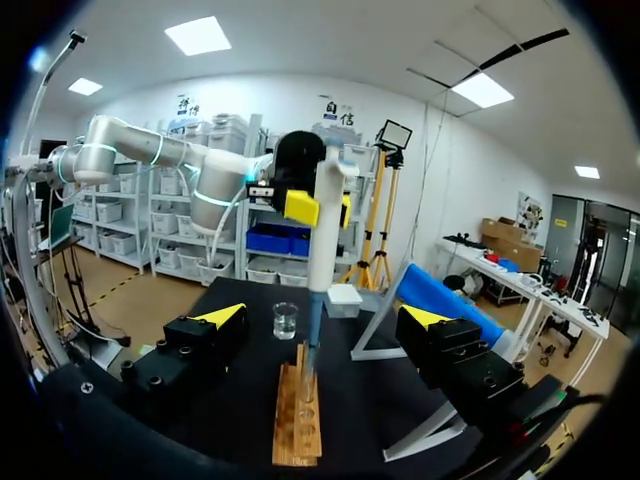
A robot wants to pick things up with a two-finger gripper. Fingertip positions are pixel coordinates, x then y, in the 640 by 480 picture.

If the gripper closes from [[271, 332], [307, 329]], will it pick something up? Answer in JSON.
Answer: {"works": false, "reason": "misses"}

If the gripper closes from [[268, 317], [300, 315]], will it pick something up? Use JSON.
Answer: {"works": true}

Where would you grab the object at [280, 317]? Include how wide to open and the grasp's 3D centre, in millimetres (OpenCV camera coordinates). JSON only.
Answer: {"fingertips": [[269, 317], [300, 319]], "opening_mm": 82, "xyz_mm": [-103, 221, 513]}

